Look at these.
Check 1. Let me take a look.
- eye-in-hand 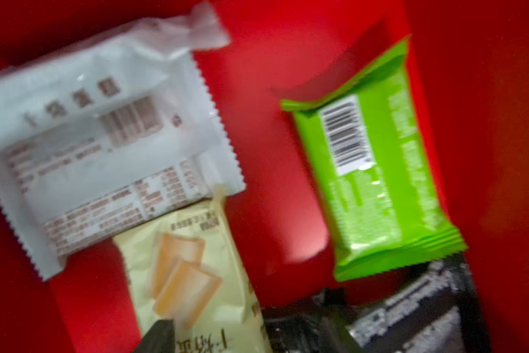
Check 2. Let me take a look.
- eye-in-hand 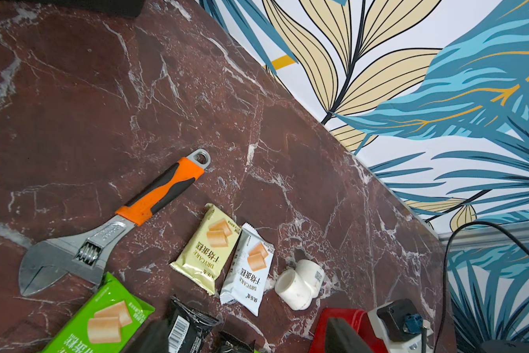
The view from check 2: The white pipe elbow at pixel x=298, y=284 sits 241 mm from the gripper's fingertips.
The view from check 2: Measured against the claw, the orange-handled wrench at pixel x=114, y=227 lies left.
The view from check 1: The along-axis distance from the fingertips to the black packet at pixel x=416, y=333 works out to 6 mm.
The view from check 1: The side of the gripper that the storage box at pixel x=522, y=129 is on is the right.
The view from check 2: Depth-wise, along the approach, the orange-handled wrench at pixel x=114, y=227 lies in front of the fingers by 130 mm.
